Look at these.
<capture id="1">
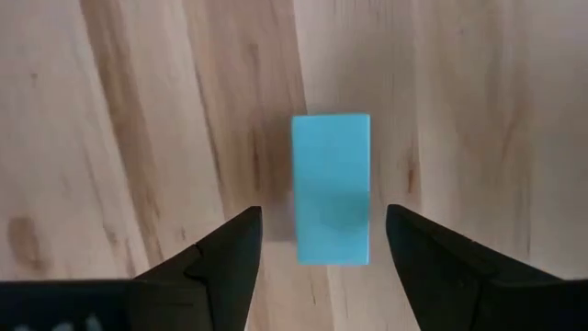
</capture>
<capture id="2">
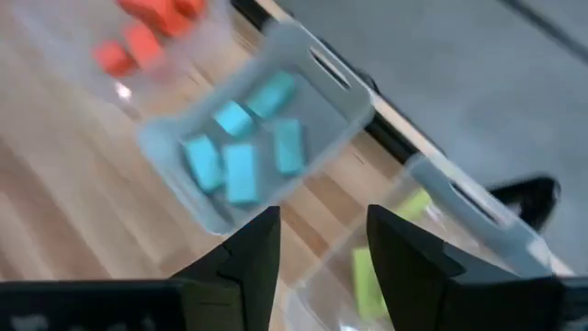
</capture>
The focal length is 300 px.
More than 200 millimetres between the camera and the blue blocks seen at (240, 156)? Yes
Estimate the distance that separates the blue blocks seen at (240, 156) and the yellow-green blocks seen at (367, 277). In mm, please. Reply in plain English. Close to 176 millimetres.
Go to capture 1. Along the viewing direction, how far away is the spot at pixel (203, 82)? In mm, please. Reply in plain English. 125 millimetres, roughly.
